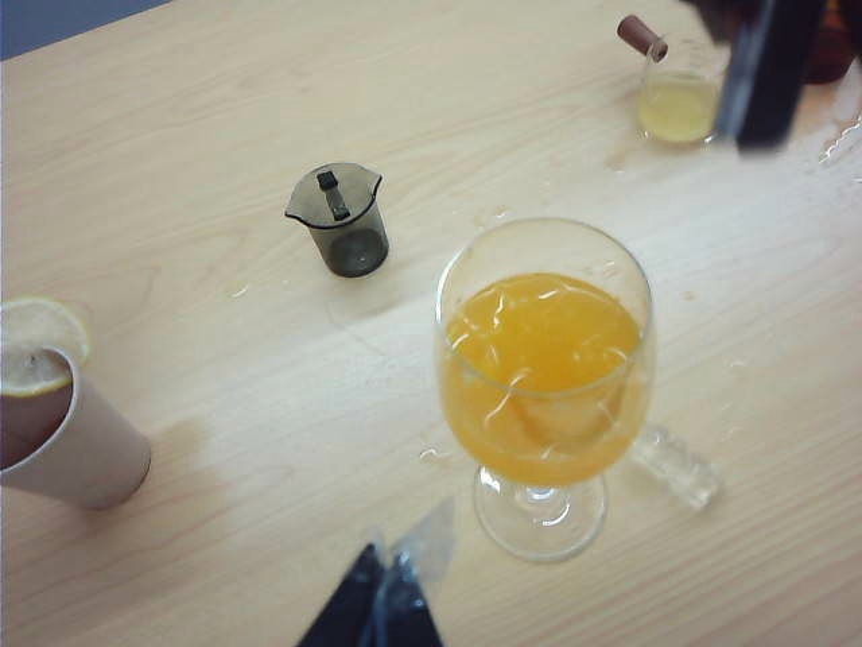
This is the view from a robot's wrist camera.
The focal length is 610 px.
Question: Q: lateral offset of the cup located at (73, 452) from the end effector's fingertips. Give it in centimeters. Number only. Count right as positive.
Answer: -18.7

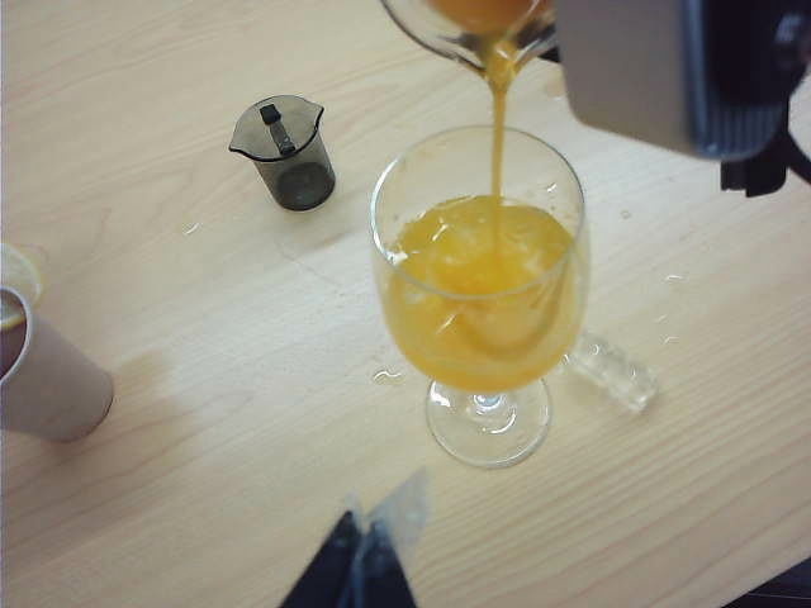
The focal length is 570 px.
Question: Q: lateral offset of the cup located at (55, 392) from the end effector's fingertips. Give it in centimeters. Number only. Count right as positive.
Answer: -19.9

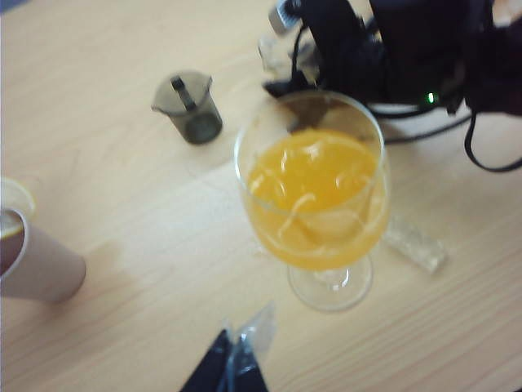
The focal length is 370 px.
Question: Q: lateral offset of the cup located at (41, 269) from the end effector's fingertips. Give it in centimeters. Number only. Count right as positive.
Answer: -18.8

